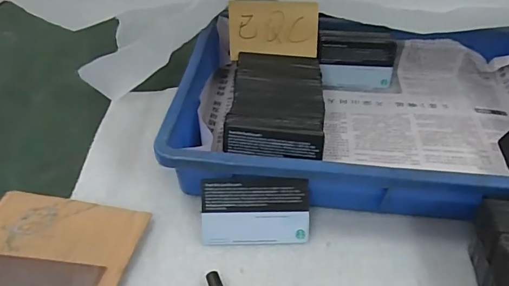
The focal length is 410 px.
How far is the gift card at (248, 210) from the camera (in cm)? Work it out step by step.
Opposite edges: (201, 210), (309, 210)
Real size ≈ 8.7 cm
Apparent size = 309 - 201 = 108 px
Distance from the camera = focal length * real size / apparent size = 410 * 8.7 / 108 = 33.0 cm
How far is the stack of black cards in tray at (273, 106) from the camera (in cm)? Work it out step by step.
Opposite edges: (273, 55), (273, 157)
Real size ≈ 10.1 cm
Apparent size = 157 - 55 = 102 px
Distance from the camera = focal length * real size / apparent size = 410 * 10.1 / 102 = 40.6 cm
